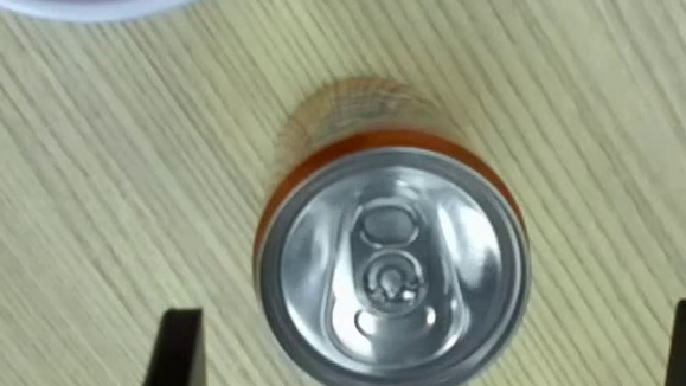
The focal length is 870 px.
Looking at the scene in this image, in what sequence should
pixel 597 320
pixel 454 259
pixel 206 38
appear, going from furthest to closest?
pixel 597 320
pixel 206 38
pixel 454 259

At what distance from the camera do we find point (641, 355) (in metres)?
0.288

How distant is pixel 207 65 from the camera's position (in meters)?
0.264

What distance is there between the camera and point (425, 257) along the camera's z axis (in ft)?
0.581

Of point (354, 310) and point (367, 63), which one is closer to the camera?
point (354, 310)

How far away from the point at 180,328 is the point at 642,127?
0.584ft

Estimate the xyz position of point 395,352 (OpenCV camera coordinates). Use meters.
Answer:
(0.011, 0.033, 0.180)

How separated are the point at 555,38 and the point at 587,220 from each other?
5.7cm

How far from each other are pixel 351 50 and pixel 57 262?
0.117 m

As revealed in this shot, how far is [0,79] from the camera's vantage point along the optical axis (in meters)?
0.264

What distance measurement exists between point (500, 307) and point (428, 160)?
0.034 m

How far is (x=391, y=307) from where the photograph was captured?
0.179 m

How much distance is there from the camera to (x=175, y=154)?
27.1 cm

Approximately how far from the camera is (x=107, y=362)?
0.940ft

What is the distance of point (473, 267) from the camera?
0.583 ft

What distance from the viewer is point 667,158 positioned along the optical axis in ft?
0.896

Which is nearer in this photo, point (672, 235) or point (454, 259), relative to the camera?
point (454, 259)

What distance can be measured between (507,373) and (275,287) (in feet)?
0.446

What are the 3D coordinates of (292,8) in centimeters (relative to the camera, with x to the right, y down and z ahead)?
(-1.6, -5.4, 26.1)

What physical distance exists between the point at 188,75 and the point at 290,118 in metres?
0.034

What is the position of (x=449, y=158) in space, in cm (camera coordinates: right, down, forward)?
(2.1, -0.7, 17.3)

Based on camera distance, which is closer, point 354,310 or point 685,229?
point 354,310

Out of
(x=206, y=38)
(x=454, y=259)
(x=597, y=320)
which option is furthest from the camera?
(x=597, y=320)
